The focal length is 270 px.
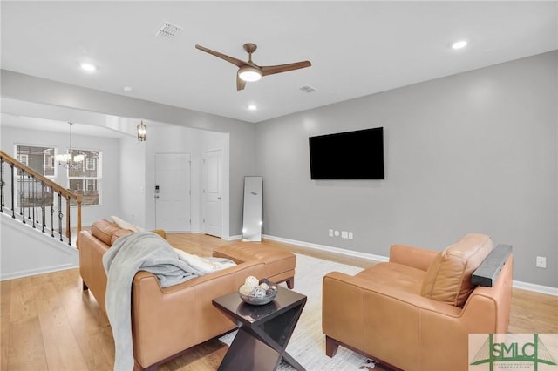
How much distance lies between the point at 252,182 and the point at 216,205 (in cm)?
111

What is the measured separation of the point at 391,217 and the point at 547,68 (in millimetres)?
2468

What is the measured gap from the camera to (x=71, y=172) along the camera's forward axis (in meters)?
7.49

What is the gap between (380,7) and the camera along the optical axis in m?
2.18

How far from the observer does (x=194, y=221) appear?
6.77m

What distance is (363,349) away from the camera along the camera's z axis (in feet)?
5.48

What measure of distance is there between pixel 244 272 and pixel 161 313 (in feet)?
2.12

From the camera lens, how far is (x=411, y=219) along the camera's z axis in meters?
3.94

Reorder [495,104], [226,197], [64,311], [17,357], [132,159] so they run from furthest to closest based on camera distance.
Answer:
[132,159]
[226,197]
[495,104]
[64,311]
[17,357]

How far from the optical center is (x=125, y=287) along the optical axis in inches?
63.2

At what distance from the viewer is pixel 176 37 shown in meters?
2.60

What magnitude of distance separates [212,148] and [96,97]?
8.93ft

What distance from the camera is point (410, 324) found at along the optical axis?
57.9 inches

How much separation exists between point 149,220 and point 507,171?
7.04 m

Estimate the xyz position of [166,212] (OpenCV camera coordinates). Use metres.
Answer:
(-2.88, 0.70, 6.83)

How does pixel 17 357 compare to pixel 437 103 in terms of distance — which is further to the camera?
pixel 437 103

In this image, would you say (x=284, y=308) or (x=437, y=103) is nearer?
(x=284, y=308)

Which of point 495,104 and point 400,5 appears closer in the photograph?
point 400,5

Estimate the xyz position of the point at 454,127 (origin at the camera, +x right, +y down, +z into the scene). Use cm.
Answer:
(233, -77, 355)

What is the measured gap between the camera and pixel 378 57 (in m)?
3.07

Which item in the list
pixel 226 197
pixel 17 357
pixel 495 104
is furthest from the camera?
pixel 226 197

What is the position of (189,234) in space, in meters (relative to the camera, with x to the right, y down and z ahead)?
(-2.19, 1.21, 6.55)

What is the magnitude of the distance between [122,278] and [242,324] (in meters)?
0.79
